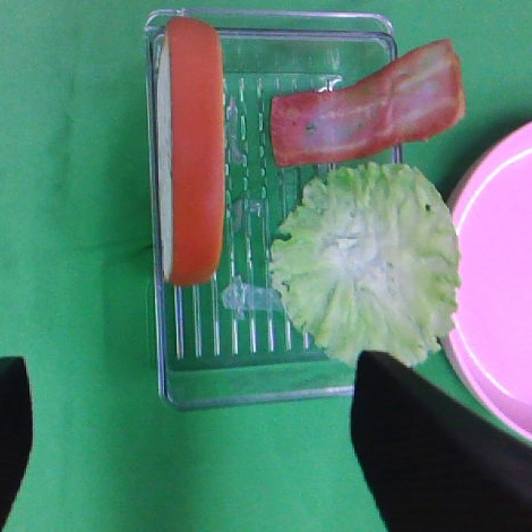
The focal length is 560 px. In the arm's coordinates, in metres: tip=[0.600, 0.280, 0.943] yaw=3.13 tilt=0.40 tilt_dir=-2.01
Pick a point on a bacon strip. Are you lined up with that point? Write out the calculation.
Bacon strip: at (410, 101)
Going straight down, the gripper lands at: (121, 300)
Error right in the picture ≈ 0.142 m
Error up in the picture ≈ 0.108 m
Picture right, in the arm's axes = (cos(yaw), sin(yaw)) = (cos(3.13), sin(3.13)) = (-1.000, 0.012)
Picture up, in the arm's axes = (-sin(yaw), cos(yaw)) = (-0.012, -1.000)
Move = error right * picture right + error up * picture up = 0.142 * (-1.000, 0.012) + 0.108 * (-0.012, -1.000) = (-0.143, -0.106) m
New position = tip + move = (0.600, 0.280) + (-0.143, -0.106) = (0.457, 0.174) m
Length of the move = sqrt((-0.143)^2 + (-0.106)^2) = 0.178 m
Lined up (within 0.02 m)? 0.178 >= 0.02, so no
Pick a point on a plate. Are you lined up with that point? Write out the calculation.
Plate: at (498, 345)
Going straight down, the gripper lands at: (121, 300)
Error right in the picture ≈ 0.232 m
Error up in the picture ≈ -0.027 m
Picture right, in the arm's axes = (cos(yaw), sin(yaw)) = (cos(3.13), sin(3.13)) = (-1.000, 0.012)
Picture up, in the arm's axes = (-sin(yaw), cos(yaw)) = (-0.012, -1.000)
Move = error right * picture right + error up * picture up = 0.232 * (-1.000, 0.012) + (-0.027) * (-0.012, -1.000) = (-0.232, 0.030) m
New position = tip + move = (0.600, 0.280) + (-0.232, 0.030) = (0.368, 0.310) m
Length of the move = sqrt((-0.232)^2 + 0.030^2) = 0.234 m
Lined up (within 0.02 m)? 0.234 >= 0.02, so no
